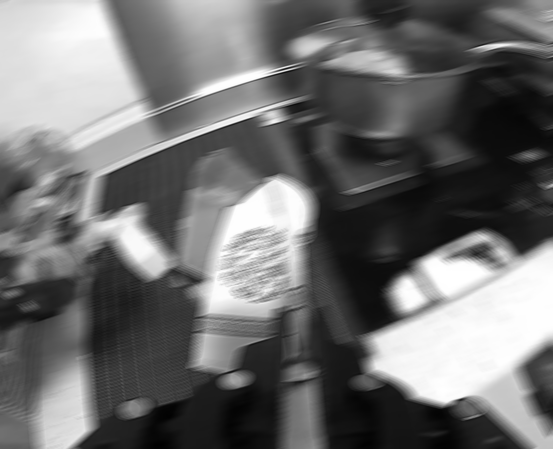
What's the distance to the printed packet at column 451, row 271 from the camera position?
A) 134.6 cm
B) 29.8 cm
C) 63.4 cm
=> B) 29.8 cm
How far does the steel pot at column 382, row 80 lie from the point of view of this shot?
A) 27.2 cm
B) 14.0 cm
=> A) 27.2 cm
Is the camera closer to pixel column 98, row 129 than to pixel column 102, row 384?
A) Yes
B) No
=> B) No
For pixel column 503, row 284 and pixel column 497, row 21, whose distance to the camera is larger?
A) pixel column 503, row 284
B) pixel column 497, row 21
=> B) pixel column 497, row 21
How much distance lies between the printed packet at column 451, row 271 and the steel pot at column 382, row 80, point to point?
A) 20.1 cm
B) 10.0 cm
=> A) 20.1 cm
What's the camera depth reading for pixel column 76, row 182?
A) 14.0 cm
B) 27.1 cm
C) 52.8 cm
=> C) 52.8 cm
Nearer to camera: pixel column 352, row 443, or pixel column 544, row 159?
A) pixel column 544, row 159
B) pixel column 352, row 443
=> B) pixel column 352, row 443
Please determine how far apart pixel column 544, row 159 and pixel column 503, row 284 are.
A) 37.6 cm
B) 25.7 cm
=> B) 25.7 cm
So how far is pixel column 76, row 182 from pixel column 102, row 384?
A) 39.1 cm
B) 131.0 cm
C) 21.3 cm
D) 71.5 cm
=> A) 39.1 cm
